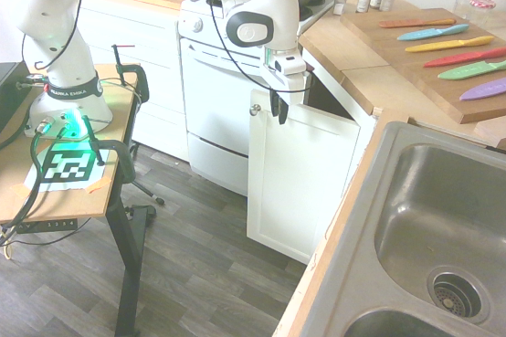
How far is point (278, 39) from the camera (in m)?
0.854
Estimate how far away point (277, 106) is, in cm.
101.6
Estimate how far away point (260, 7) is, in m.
0.813
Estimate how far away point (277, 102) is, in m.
1.009
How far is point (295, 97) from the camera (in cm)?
87.6
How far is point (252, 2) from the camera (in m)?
0.824
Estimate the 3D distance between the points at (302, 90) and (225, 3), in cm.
29.3
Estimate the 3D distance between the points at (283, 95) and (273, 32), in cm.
16.1
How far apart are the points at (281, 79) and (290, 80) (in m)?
0.053
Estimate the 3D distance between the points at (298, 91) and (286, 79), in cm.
4.3
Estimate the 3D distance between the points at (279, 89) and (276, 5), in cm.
21.1
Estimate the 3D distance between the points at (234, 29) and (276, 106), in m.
0.276
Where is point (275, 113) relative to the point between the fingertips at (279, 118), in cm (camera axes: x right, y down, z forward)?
-1.0, -1.3, 0.7
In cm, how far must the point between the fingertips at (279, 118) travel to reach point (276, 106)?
3.5
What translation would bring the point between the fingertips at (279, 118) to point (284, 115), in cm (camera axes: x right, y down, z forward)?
1.3, -0.6, -3.3
